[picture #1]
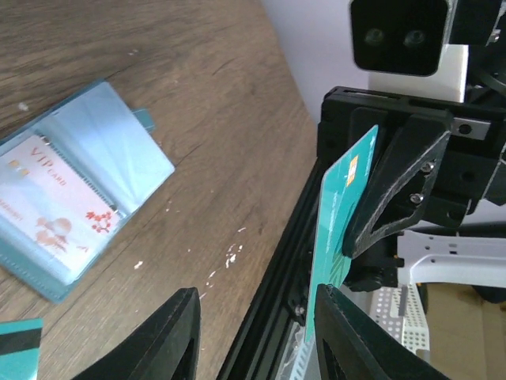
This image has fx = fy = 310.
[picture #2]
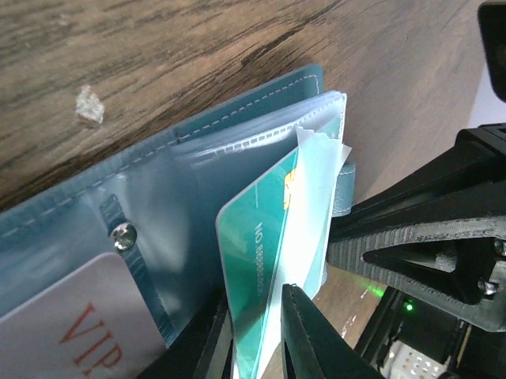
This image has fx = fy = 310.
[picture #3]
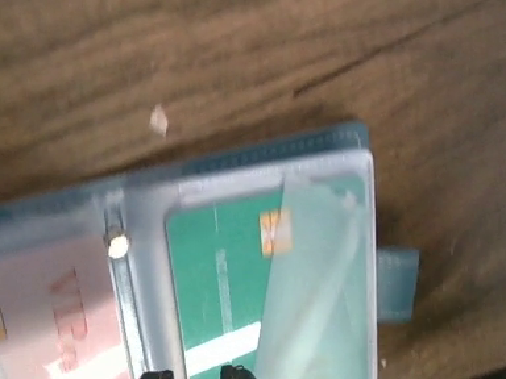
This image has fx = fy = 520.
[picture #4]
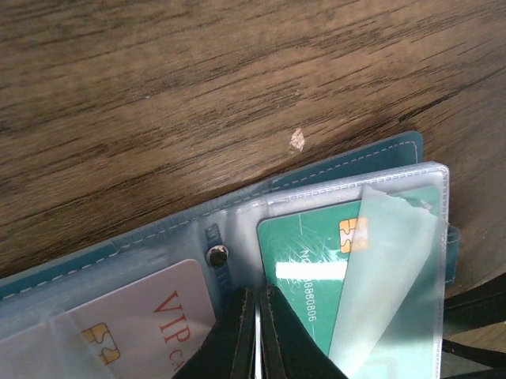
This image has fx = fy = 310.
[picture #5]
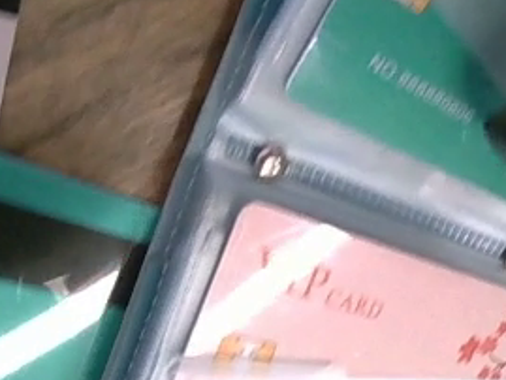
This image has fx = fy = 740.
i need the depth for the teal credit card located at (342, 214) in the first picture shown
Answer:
12.3 cm
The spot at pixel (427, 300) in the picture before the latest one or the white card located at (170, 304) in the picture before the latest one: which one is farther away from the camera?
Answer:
The spot at pixel (427, 300) in the picture before the latest one
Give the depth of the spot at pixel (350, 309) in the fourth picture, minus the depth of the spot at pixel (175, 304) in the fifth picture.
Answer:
-2.6 cm
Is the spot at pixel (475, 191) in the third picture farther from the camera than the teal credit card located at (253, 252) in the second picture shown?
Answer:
Yes
